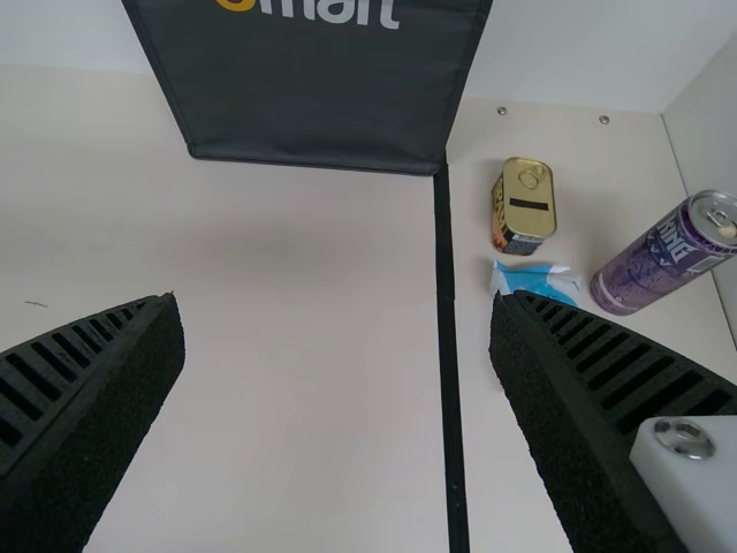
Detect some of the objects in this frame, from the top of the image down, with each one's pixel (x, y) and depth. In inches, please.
1. gold rectangular tin can: [523, 203], 18.6 in
2. purple drink can: [700, 234], 13.7 in
3. blue and white packet: [556, 282], 17.2 in

